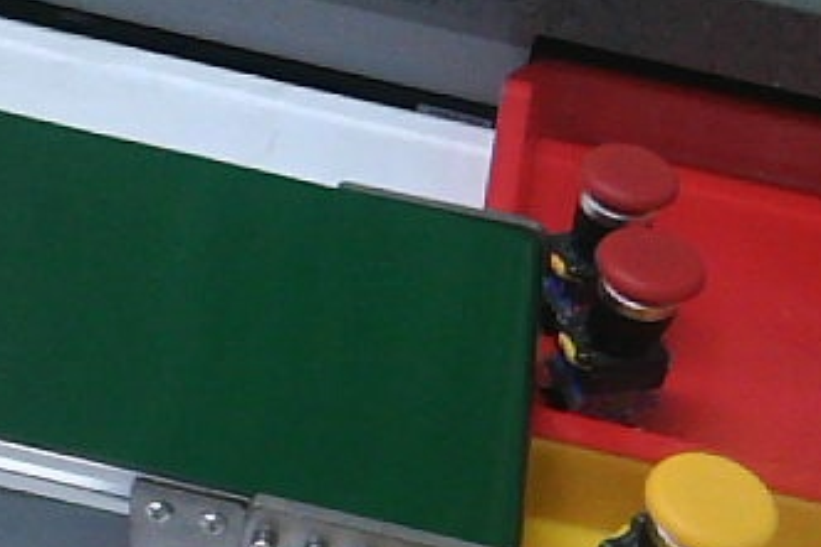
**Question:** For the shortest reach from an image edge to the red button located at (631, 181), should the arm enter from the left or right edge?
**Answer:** right

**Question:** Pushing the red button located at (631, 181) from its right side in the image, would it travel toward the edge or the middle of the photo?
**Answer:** the middle

